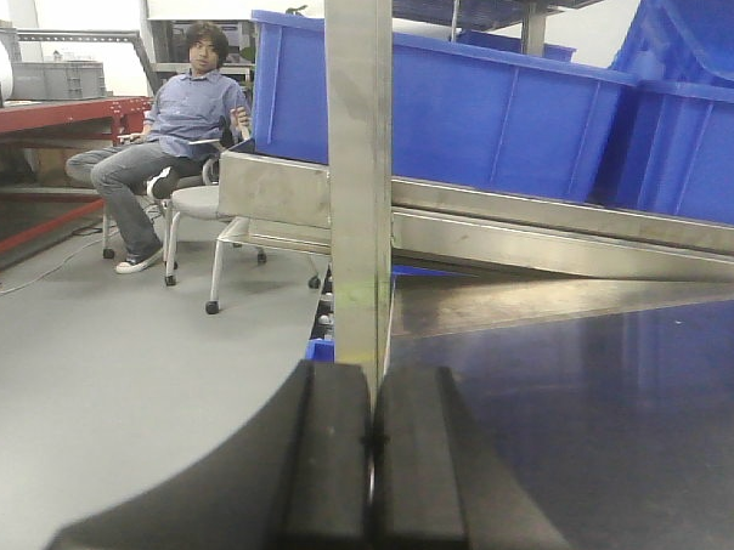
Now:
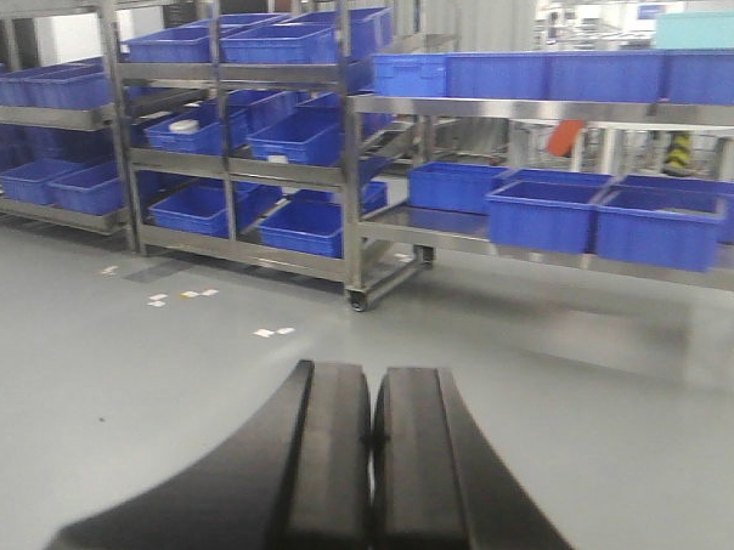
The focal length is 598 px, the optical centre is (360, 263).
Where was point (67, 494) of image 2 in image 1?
[149, 457]
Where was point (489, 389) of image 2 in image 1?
hidden
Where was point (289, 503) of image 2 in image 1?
on the gripper
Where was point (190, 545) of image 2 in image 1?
on the gripper
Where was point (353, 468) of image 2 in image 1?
on the gripper
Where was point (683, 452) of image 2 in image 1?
out of view
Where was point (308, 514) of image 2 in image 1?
on the gripper
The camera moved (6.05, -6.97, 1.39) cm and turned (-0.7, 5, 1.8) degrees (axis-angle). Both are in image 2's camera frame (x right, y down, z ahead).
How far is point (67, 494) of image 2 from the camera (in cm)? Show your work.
In image 1: (149, 457)
Lens distortion: small
Without the rotation = (149, 457) rotated by (0.7, -5, -1.8) degrees = (96, 463)
Disparity in y = 463 - 494 = -31 px
Pixels from centre = 463 - 263 = 200 px
Depth = (focal length * move down - pixels from centre * move ahead) / disparity = (598 * (-6.97) - 200 * 1.39) / (-31) = (-4168.06 - 278) / (-31) = -4446.06 / (-31) = 143.4 cm
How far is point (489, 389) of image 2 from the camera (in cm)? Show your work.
In image 1: hidden, so can't triangulate
Estimated depth: about 197.4 cm
